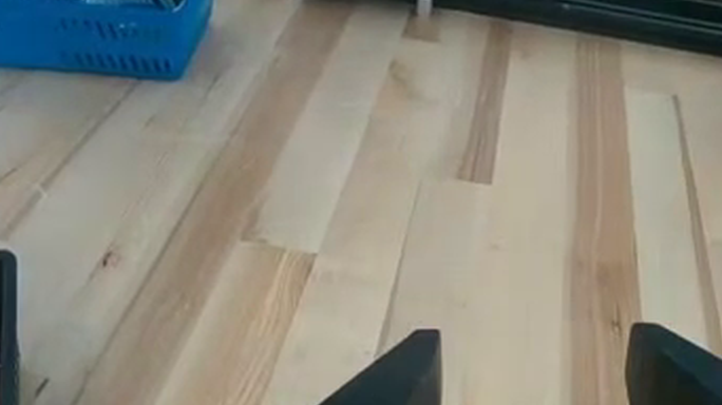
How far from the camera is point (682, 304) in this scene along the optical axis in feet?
1.151

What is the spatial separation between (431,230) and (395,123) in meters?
0.103

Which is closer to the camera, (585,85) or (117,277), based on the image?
(117,277)

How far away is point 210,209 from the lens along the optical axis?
1.319ft

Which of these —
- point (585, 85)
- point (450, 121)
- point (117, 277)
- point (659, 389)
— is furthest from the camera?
point (585, 85)

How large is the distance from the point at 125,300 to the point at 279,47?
0.245m

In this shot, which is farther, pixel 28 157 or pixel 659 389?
pixel 28 157

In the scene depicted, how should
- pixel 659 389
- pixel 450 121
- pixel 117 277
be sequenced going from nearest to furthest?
pixel 659 389, pixel 117 277, pixel 450 121

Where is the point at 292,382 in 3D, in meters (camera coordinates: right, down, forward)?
(-0.030, 0.083, 0.320)

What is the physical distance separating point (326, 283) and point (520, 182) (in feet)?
0.472

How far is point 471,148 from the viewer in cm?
44.6

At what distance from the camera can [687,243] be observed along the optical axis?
1.264 feet

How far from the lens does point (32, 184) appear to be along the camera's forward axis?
416 mm

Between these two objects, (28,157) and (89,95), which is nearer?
(28,157)

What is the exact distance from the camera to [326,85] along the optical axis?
0.495 metres

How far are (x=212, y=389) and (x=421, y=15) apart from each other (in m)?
0.367

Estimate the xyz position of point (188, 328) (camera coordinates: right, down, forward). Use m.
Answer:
(-0.080, 0.060, 0.343)

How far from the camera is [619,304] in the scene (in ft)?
1.153

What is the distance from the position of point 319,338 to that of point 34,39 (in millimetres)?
286

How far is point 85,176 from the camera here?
16.58 inches

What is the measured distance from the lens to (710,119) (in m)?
0.478

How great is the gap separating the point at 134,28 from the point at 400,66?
7.01 inches

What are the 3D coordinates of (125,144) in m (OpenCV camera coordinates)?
(-0.138, -0.034, 0.443)
